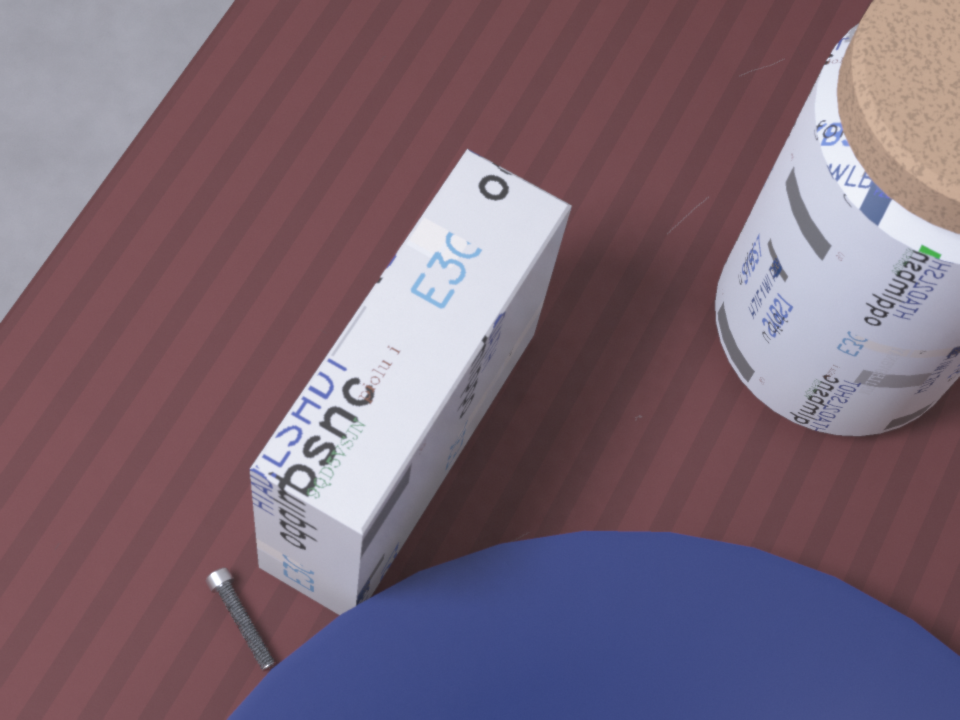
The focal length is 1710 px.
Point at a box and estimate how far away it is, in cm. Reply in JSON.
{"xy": [405, 385], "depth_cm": 36.4}
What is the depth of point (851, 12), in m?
0.50
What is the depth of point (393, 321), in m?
0.37
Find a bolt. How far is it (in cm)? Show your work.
Position in the image: (240, 616)
Endpoints: (214, 571), (270, 668)
Apparent size = √((270 − 214)² + (668 − 571)²) = 112 px
True size ≈ 2.7 cm
Depth = focal length × true size / apparent size = 1710 × 2.7 / 112 = 41.2 cm
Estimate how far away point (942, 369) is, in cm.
40.7
